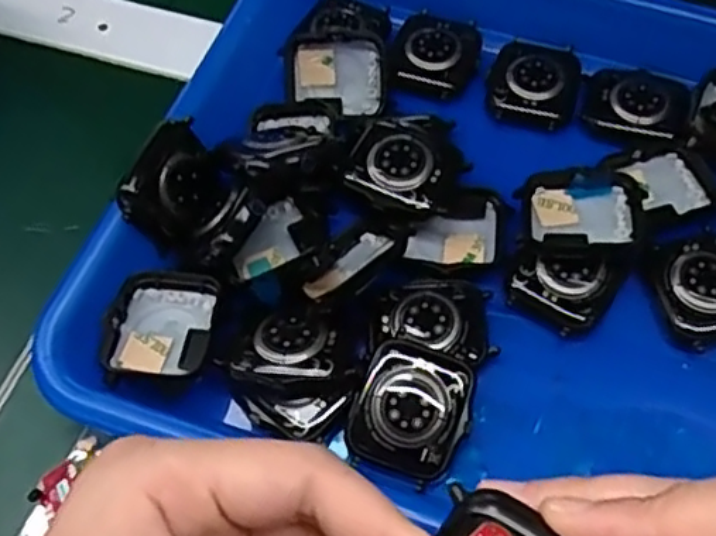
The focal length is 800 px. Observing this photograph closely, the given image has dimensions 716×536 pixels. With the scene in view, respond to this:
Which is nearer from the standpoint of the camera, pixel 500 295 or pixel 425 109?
pixel 500 295

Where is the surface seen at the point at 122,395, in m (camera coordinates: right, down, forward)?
(-0.077, 0.042, 0.266)

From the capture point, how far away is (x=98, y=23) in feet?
1.304

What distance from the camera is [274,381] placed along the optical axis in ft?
0.866

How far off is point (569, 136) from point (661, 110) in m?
0.038

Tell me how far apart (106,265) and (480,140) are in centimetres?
15.4

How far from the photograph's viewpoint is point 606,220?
291 millimetres

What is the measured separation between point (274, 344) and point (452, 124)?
0.125 metres

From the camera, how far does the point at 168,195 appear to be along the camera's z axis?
11.40 inches

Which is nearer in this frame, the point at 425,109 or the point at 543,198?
the point at 543,198

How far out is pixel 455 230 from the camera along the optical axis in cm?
30.7

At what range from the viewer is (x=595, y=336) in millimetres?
283

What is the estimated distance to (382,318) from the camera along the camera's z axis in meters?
0.281

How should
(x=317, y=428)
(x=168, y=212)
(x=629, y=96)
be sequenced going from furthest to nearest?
(x=629, y=96) > (x=168, y=212) > (x=317, y=428)

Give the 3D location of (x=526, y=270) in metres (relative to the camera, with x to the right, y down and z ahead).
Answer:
(0.061, 0.001, 0.289)

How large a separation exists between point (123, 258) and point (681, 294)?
19.7 cm

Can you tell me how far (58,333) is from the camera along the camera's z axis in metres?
0.268

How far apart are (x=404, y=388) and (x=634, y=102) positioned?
160 millimetres

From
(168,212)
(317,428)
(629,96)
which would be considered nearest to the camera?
(317,428)

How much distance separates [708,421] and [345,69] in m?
0.196

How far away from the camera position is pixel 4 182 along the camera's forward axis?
0.361m

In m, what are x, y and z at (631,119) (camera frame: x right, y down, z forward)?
(0.112, -0.061, 0.324)
